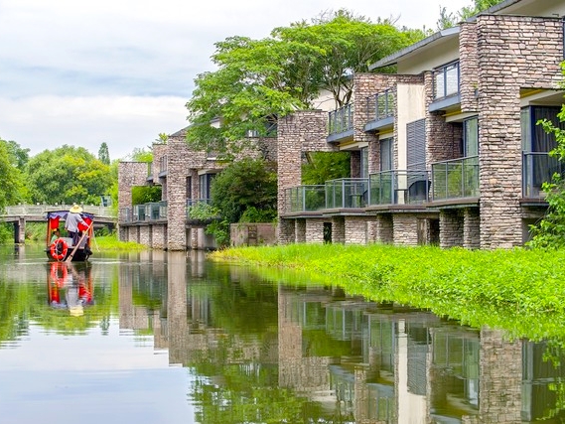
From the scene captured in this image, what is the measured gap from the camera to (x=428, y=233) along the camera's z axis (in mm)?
38681

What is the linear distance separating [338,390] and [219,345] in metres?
4.01

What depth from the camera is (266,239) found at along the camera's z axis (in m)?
55.0

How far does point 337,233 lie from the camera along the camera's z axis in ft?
151

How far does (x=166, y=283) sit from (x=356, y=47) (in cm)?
3104

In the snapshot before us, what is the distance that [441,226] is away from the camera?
34.2 meters

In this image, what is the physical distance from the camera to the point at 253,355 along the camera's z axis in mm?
13200

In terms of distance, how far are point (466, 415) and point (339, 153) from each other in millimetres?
43742

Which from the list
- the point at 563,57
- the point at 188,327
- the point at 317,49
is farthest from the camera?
the point at 317,49

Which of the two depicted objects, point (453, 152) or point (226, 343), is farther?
point (453, 152)

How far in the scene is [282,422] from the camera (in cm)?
894

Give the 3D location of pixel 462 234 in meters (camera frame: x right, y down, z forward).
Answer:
(5.56, 0.71, 33.81)

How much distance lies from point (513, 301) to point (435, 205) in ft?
48.1

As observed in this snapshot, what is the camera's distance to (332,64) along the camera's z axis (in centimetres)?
5881

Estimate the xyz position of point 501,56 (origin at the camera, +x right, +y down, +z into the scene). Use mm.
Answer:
(5790, -4114, 28859)

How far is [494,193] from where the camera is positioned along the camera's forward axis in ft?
95.6

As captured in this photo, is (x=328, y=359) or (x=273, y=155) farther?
(x=273, y=155)

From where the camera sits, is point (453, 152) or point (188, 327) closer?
point (188, 327)

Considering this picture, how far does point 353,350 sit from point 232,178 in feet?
149

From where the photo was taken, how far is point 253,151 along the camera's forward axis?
6242cm

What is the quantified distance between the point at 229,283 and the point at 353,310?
971cm

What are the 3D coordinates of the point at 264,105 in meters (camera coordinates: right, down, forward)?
(-0.89, -5.28, 54.21)

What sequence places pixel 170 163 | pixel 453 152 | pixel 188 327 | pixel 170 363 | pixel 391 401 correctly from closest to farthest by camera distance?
pixel 391 401 → pixel 170 363 → pixel 188 327 → pixel 453 152 → pixel 170 163
